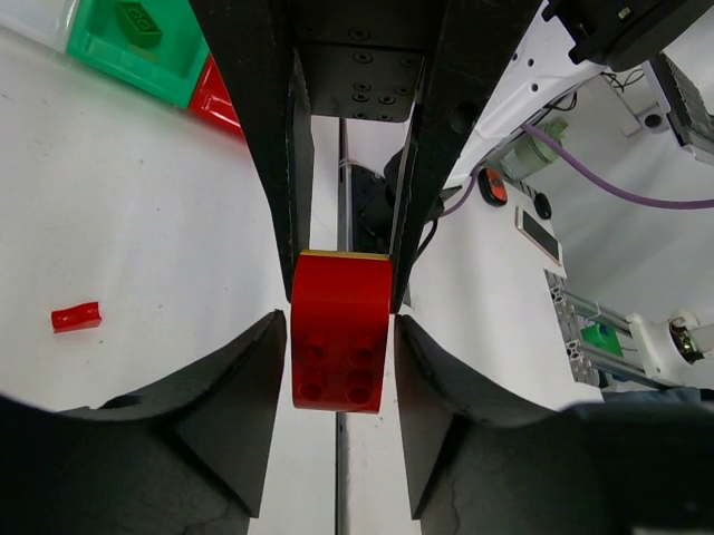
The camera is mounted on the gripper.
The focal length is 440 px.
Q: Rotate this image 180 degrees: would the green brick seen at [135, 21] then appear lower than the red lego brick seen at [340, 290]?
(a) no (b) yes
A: b
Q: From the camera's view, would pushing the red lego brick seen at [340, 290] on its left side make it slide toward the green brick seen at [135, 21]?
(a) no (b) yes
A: a
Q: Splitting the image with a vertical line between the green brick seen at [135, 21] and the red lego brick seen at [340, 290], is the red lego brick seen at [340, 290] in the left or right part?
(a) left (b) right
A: b
